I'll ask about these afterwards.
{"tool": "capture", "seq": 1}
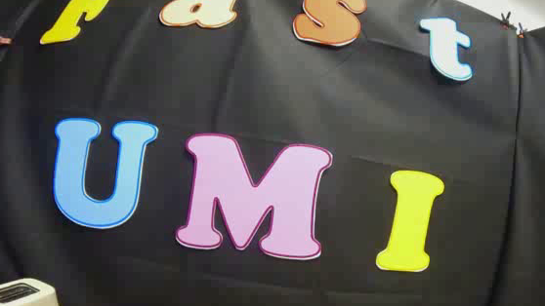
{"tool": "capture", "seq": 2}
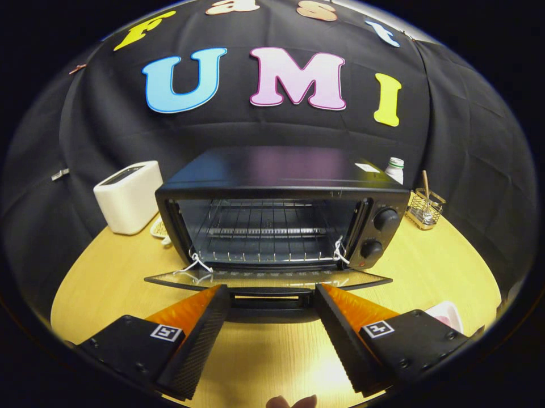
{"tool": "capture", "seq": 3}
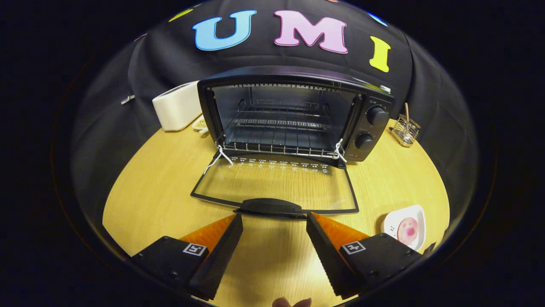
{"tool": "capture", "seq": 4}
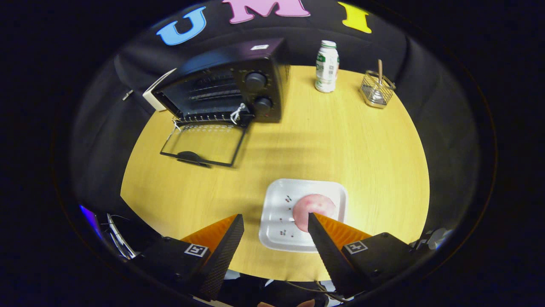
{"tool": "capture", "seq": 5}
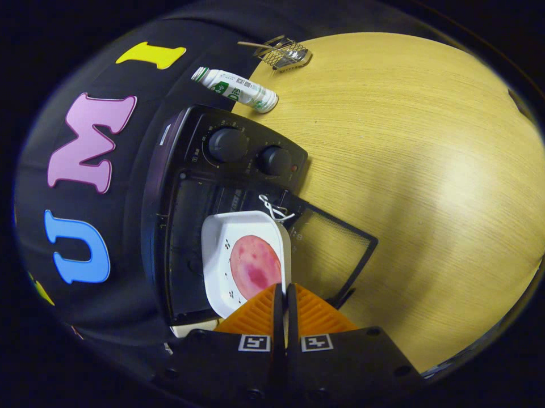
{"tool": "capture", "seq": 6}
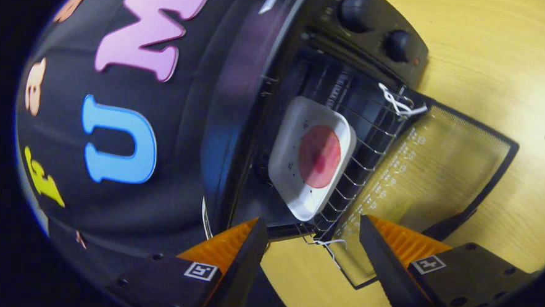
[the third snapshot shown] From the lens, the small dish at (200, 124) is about 39 centimeters away.
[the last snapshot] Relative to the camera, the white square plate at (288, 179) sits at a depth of 28 centimeters.
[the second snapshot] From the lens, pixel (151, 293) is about 24 centimeters away.
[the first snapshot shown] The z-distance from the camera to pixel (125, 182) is 77 centimeters.
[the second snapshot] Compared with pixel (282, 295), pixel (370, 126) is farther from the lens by 50 centimeters.
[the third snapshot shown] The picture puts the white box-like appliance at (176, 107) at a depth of 33 centimeters.
